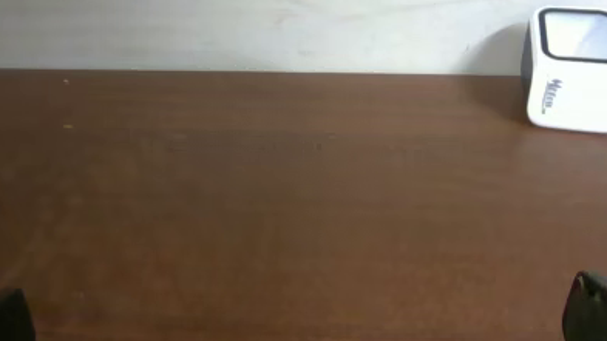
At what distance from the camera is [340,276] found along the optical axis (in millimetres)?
339

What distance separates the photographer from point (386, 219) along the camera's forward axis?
38.7 centimetres

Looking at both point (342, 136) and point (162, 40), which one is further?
point (162, 40)

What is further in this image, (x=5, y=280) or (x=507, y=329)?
(x=5, y=280)

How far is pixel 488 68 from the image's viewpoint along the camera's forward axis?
0.605 metres

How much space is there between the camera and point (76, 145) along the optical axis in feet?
1.586

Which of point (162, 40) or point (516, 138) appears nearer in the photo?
point (516, 138)

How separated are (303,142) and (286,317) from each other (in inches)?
8.10

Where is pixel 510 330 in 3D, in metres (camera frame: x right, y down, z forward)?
(0.120, 0.093, 0.302)

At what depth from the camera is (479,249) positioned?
0.360 meters

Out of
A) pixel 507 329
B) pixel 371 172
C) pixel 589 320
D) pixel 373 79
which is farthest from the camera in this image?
pixel 373 79

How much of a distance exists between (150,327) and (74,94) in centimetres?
37.6

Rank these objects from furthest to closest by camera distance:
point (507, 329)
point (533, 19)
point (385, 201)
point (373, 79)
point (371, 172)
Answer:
point (373, 79) → point (533, 19) → point (371, 172) → point (385, 201) → point (507, 329)

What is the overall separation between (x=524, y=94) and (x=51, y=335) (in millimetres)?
481

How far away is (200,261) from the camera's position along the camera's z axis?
35.1 cm

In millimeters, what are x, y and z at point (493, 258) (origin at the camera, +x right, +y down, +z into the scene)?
(130, 60, 351)

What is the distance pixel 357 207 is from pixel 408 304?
0.099m

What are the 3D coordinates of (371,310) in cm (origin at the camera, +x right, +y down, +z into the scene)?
(4.1, 8.6, 31.5)

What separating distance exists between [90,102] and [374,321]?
418mm

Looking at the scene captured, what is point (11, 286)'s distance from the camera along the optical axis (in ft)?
1.086

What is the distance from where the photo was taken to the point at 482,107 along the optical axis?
1.764 feet

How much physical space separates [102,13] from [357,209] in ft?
1.393

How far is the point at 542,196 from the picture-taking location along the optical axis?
0.408 metres
